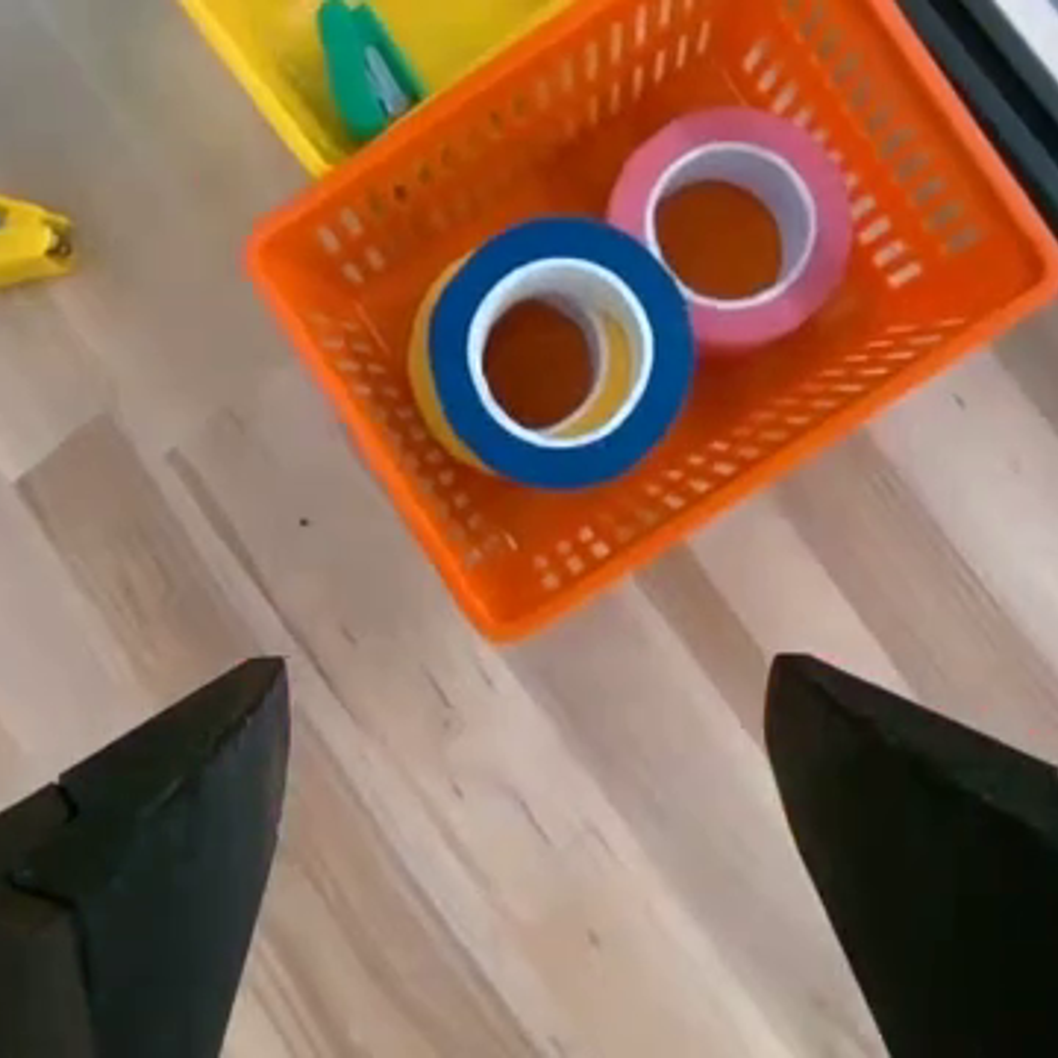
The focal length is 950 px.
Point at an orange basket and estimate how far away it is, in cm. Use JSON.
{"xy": [509, 151], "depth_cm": 24.6}
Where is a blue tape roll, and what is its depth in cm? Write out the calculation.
Pixel: (574, 260)
Edge pixels: (468, 447), (655, 260)
Size in the image = √((655 − 468)² + (447 − 260)²) = 264 px
Actual size ≈ 6.0 cm
Depth = focal length × actual size / size in the image = 950 × 6.0 / 264 = 21.6 cm
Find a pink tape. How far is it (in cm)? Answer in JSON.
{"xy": [733, 145], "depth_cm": 23.8}
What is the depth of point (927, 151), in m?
0.21
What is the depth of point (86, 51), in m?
0.28
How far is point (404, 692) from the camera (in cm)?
27.8
